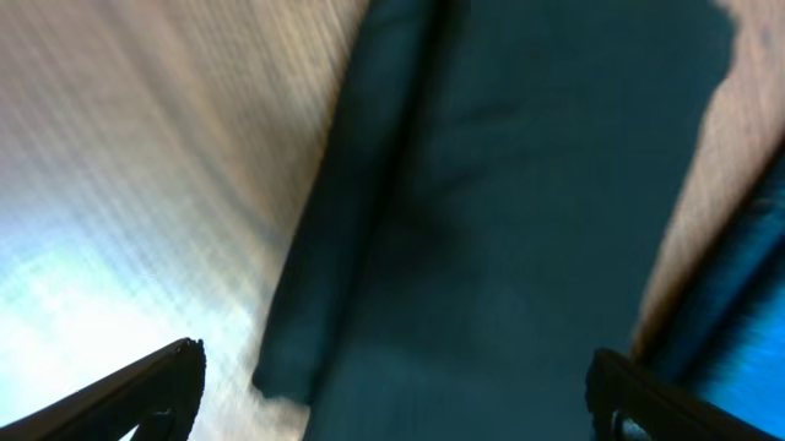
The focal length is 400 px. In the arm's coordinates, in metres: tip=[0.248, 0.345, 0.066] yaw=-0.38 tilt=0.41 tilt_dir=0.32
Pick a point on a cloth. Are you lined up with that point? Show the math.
Cloth: at (513, 136)
Spot straight below the gripper: (338, 275)
Gap right in the picture ≈ 0.067 m
Gap up in the picture ≈ 0.055 m
Picture right, in the arm's axes = (cos(yaw), sin(yaw)) = (cos(-0.38), sin(-0.38)) = (0.929, -0.371)
Picture up, in the arm's axes = (-sin(yaw), cos(yaw)) = (0.371, 0.929)
Move = gap right · picture right + gap up · picture up = 0.067 · (0.929, -0.371) + 0.055 · (0.371, 0.929) = (0.083, 0.026) m
Goal = tip + move = (0.248, 0.345) + (0.083, 0.026) = (0.331, 0.371) m
Length of the move = √(0.083² + 0.026²) = 0.087 m
Lined up (within 0.02 m)? 0.087 ≥ 0.02, so no
